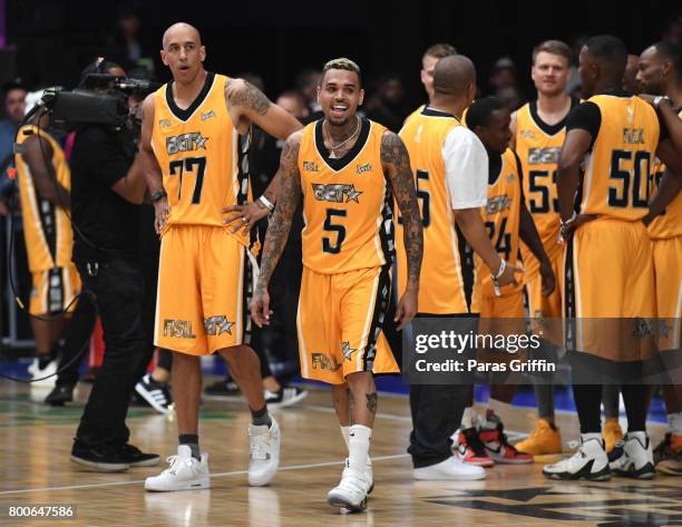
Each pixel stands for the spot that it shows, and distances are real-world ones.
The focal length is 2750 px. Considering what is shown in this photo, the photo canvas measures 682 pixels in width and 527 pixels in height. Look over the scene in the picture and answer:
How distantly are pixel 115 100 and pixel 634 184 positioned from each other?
2.81 meters

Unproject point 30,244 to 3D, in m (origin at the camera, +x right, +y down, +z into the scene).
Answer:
(-2.57, -0.16, 22.78)

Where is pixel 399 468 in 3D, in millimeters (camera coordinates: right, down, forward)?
(323, 1133, 15190)

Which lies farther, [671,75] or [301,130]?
[671,75]

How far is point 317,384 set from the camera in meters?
23.4

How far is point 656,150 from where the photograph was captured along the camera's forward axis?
49.6 feet

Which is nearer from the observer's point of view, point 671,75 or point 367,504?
point 367,504

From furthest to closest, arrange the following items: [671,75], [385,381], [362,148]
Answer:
[385,381]
[671,75]
[362,148]

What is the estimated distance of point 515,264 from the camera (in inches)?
616

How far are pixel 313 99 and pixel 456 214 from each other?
992cm

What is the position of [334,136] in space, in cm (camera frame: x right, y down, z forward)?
(-3, -60, 1293)

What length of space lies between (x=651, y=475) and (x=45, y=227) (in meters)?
9.16

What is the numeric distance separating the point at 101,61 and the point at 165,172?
2.01m

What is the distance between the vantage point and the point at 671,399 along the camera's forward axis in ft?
50.5

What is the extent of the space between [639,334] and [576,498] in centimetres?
167

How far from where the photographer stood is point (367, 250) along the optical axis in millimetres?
12871

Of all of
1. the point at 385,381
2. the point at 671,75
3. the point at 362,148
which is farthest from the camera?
the point at 385,381

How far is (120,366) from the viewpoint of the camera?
15.1 m

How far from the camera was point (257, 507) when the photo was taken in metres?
12.8

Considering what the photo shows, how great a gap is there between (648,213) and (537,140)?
6.97 feet

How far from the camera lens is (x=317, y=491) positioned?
1369 centimetres

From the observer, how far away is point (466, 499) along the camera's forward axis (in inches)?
524

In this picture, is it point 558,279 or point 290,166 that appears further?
point 558,279
